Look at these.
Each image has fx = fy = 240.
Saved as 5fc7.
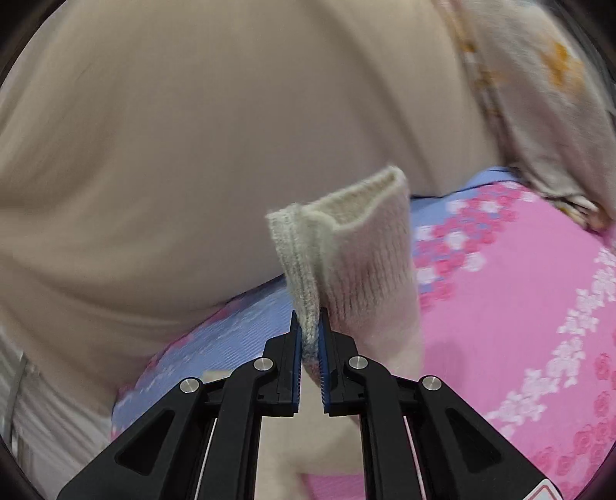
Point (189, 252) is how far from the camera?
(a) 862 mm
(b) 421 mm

(b) 421 mm

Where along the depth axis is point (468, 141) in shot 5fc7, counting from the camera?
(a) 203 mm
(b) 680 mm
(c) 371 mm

(c) 371 mm

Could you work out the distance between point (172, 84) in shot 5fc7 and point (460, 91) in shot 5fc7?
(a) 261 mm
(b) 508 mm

(b) 508 mm

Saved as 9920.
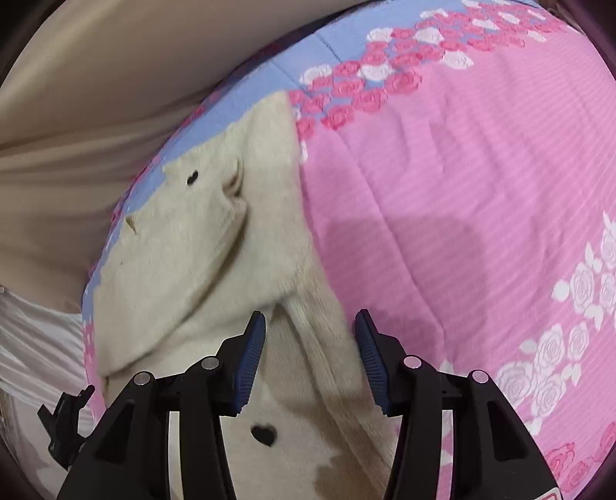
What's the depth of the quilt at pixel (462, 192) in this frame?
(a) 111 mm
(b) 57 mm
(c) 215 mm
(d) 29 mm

(a) 111 mm

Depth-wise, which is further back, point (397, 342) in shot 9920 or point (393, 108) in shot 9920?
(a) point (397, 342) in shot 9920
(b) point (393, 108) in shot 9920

(b) point (393, 108) in shot 9920

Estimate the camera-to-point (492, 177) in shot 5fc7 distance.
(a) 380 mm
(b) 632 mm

(a) 380 mm

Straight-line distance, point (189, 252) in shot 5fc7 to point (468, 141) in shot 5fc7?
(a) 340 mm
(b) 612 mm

(b) 612 mm

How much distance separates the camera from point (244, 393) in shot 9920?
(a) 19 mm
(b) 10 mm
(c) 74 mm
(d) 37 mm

(c) 74 mm

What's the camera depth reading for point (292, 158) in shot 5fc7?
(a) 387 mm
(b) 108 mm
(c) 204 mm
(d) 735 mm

(a) 387 mm

